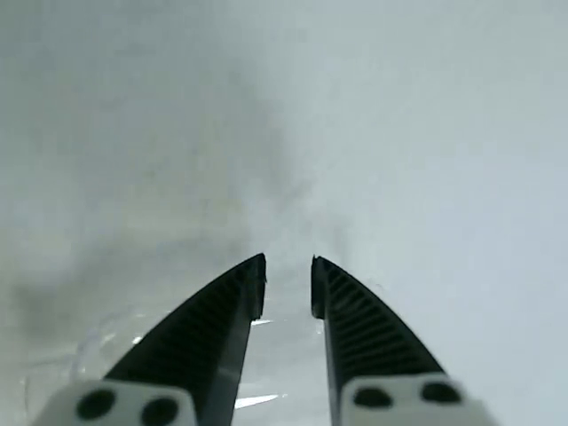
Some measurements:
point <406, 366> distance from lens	8.5 centimetres
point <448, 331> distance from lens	21.7 centimetres
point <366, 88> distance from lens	17.6 centimetres
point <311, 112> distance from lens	16.9 centimetres
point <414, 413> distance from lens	7.0 centimetres
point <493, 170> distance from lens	20.8 centimetres
